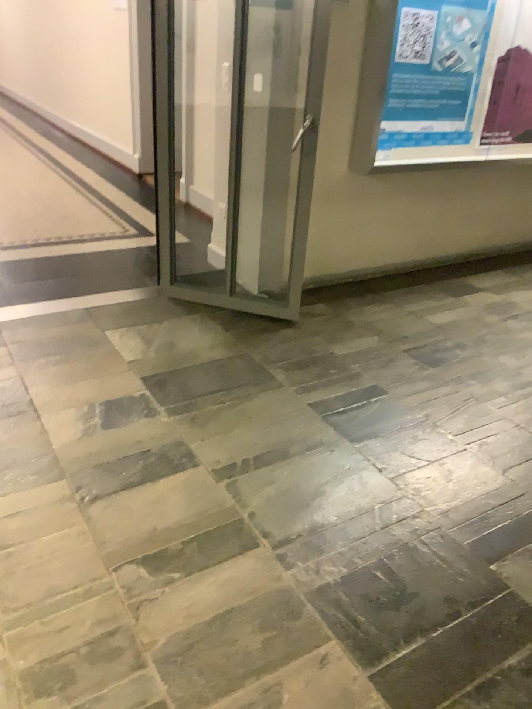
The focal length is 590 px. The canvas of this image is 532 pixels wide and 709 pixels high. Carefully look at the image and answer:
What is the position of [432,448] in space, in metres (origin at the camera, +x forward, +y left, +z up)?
(2.38, -0.67, -0.41)

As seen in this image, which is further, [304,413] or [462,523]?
[304,413]

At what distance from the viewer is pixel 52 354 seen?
2795 millimetres

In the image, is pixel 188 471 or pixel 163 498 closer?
pixel 163 498

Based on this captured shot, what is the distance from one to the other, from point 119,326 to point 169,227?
32.4 inches

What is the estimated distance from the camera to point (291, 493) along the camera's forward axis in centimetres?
209

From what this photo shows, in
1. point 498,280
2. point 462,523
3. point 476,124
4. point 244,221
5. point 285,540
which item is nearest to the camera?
point 285,540

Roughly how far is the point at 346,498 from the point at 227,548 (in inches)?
18.9

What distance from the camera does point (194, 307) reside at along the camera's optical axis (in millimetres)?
3404

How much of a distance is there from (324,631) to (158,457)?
35.4 inches

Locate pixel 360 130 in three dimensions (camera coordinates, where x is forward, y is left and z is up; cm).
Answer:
(339, -55, 125)

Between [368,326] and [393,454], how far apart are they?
117 cm

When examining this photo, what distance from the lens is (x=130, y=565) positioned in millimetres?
1745

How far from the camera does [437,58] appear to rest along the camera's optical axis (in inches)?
139

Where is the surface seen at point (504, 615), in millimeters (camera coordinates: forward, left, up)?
(1695, -688, -771)

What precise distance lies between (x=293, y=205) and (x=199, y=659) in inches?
95.7

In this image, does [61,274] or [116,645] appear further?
[61,274]

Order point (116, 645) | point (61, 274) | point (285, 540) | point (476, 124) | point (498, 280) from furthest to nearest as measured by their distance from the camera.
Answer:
point (498, 280)
point (476, 124)
point (61, 274)
point (285, 540)
point (116, 645)

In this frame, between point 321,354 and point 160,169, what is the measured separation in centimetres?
147

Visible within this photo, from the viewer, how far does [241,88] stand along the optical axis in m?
2.89

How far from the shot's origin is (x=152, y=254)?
3771mm

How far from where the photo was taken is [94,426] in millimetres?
2332

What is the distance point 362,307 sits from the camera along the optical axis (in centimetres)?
362
